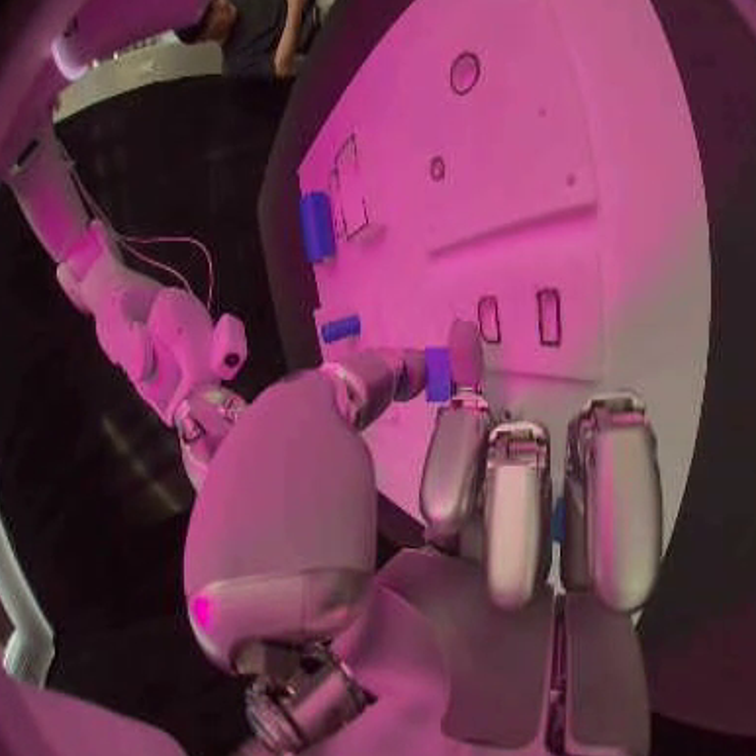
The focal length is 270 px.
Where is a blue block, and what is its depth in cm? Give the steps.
Pixel: (316, 208)
Edges: (312, 192), (322, 260)
Apparent span = sqrt((322 - 312)^2 + (260 - 192)^2) = 69 px
Physical span: about 6.1 cm
Depth = focal length * physical span / apparent span = 270 * 6.1 / 69 = 23.9 cm
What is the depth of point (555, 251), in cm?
11.2
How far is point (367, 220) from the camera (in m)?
0.189
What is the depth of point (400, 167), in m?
0.164
